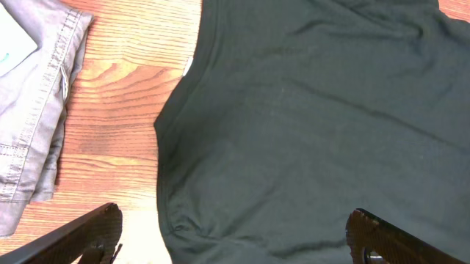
gripper advance to level with the grey garment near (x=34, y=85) - 16.6 centimetres
the black fabric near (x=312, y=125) depth (from camera) - 35.4 centimetres
the black fabric lateral side vs the fingertips - right
the grey garment offset left or right of the fingertips - left 20.5 centimetres
